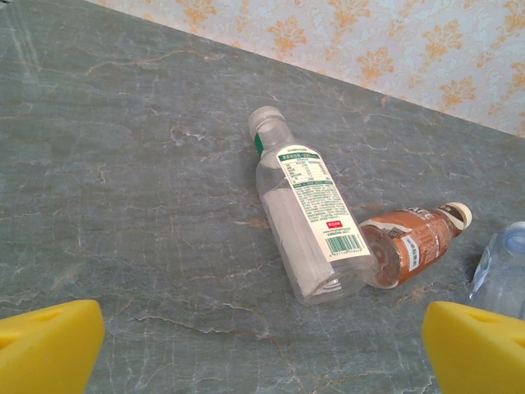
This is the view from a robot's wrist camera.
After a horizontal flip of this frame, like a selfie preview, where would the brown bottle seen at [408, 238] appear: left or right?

Left.

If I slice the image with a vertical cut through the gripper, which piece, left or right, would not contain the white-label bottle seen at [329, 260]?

Left.

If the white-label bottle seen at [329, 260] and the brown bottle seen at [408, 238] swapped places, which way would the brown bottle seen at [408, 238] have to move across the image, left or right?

Left.

